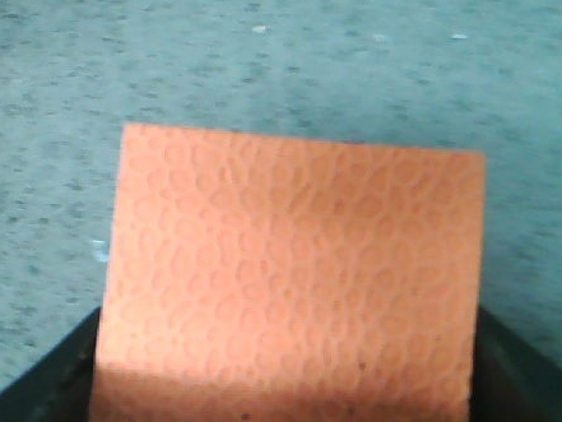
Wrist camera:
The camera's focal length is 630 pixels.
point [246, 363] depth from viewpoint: 91 mm
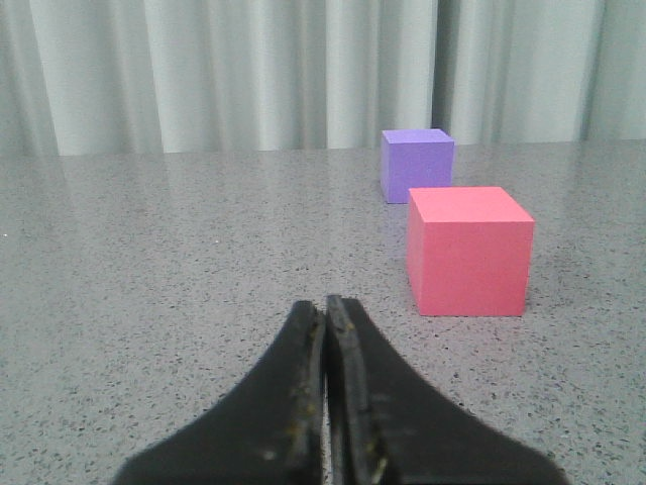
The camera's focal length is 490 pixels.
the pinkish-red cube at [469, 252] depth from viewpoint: 280 mm
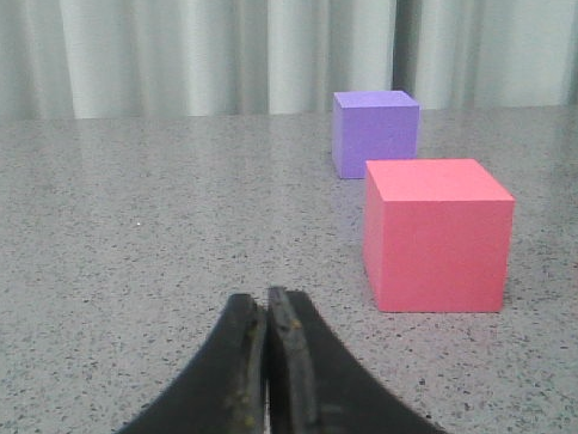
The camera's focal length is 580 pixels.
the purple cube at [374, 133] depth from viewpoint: 468 mm
